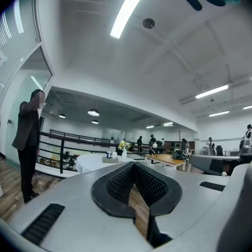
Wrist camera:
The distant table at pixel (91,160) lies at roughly 1030 mm from the camera.
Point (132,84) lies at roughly 2350 mm from the camera.
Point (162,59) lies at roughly 1781 mm from the camera.
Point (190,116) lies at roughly 3877 mm from the camera.
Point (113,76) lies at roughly 2115 mm from the camera.
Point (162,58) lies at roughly 1733 mm from the camera.
